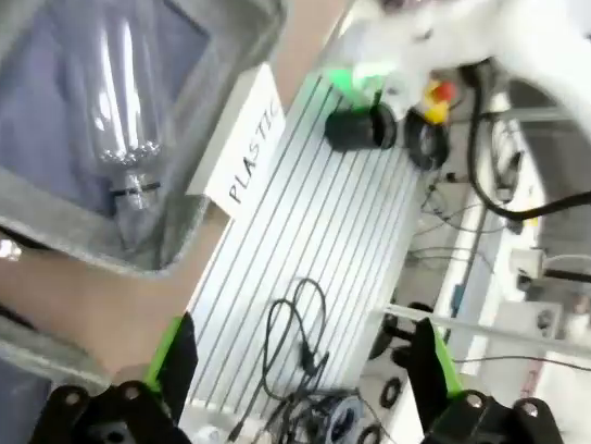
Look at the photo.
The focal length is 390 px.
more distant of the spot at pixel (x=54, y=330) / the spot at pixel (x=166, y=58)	the spot at pixel (x=166, y=58)
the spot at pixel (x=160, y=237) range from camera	32.0 centimeters
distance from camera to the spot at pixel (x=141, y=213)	32.5 centimeters
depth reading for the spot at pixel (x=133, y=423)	7.8 centimeters
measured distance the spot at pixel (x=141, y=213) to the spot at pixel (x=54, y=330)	13.5 centimeters
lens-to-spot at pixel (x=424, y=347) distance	12.2 centimeters
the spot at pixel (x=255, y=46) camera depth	39.2 centimeters
